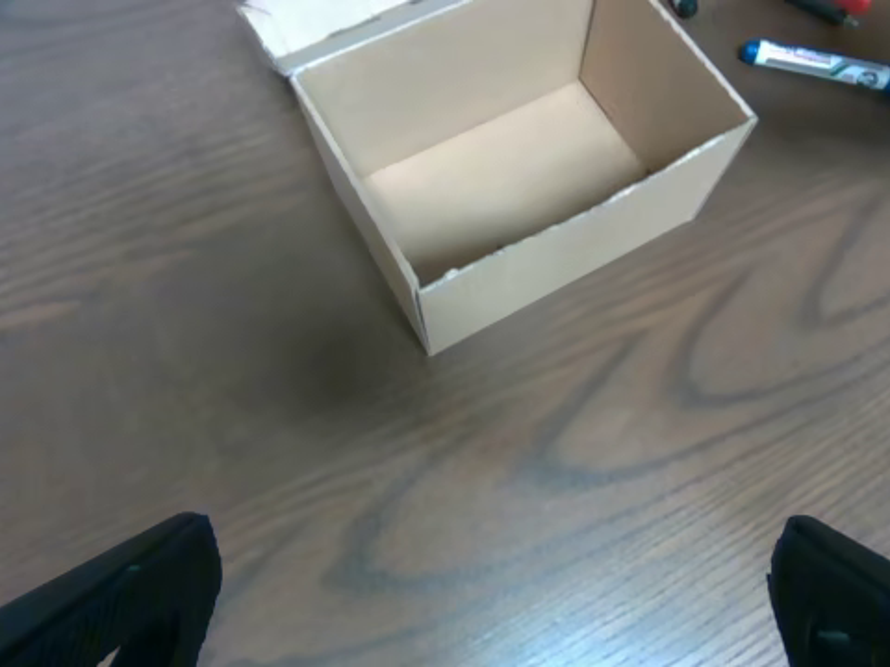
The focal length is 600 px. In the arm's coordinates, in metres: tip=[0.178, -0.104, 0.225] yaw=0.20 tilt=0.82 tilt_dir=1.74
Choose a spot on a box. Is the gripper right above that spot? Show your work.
Box: at (533, 123)
Spot straight below the gripper: (472, 556)
Error right in the picture ≈ 0.034 m
Error up in the picture ≈ 0.276 m
Picture right, in the arm's axes = (cos(yaw), sin(yaw)) = (cos(0.20), sin(0.20)) = (0.980, 0.199)
Picture up, in the arm's axes = (-sin(yaw), cos(yaw)) = (-0.199, 0.980)
Move = error right · picture right + error up · picture up = 0.034 · (0.980, 0.199) + 0.276 · (-0.199, 0.980) = (-0.022, 0.277) m
Target = tip + move = (0.178, -0.104) + (-0.022, 0.277) = (0.156, 0.173) m
Distance to move = √((-0.022)² + 0.277²) = 0.278 m
Lined up (within 0.02 m)? 0.278 ≥ 0.02, so no
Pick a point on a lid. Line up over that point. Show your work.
Lid: at (306, 28)
Spot straight below the gripper: (472, 556)
Error right in the picture ≈ -0.121 m
Error up in the picture ≈ 0.337 m
Picture right, in the arm's axes = (cos(yaw), sin(yaw)) = (cos(0.20), sin(0.20)) = (0.980, 0.199)
Picture up, in the arm's axes = (-sin(yaw), cos(yaw)) = (-0.199, 0.980)
Move = error right · picture right + error up · picture up = -0.121 · (0.980, 0.199) + 0.337 · (-0.199, 0.980) = (-0.186, 0.306) m
Target = tip + move = (0.178, -0.104) + (-0.186, 0.306) = (-0.008, 0.202) m
Distance to move = √((-0.186)² + 0.306²) = 0.358 m
Lined up before the move (within 0.02 m)? 0.358 ≥ 0.02, so no
